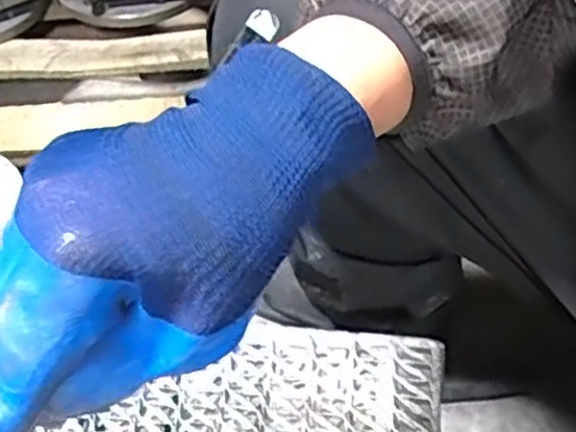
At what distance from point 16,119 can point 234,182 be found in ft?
2.104

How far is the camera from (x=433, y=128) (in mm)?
315

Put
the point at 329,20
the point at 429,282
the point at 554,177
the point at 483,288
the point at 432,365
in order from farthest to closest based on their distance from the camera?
the point at 483,288 → the point at 429,282 → the point at 432,365 → the point at 554,177 → the point at 329,20

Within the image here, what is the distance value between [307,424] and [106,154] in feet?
1.071

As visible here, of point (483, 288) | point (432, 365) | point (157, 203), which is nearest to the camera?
point (157, 203)

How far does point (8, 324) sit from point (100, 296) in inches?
1.11

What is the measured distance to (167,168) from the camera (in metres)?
0.232

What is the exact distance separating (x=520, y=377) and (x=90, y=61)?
0.584 meters

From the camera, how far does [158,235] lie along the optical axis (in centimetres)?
21.8

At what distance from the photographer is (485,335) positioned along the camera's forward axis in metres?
0.722

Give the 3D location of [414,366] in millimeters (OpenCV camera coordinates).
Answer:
(86, 103, 530)

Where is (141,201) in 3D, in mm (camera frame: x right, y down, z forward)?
(-44, -4, 222)

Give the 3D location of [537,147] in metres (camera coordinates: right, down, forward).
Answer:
(0.126, -0.035, 0.387)

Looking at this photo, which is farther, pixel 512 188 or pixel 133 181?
pixel 512 188

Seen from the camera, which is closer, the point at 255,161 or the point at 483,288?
the point at 255,161

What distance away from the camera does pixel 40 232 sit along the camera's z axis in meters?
0.214

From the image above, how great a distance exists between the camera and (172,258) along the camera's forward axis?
22.0 centimetres

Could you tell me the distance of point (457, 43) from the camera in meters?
0.281

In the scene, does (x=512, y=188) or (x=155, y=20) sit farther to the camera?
(x=155, y=20)

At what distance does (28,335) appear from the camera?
21.4 centimetres

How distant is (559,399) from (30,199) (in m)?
0.634

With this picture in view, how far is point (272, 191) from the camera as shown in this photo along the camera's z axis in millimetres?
235

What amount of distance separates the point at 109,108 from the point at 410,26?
585mm
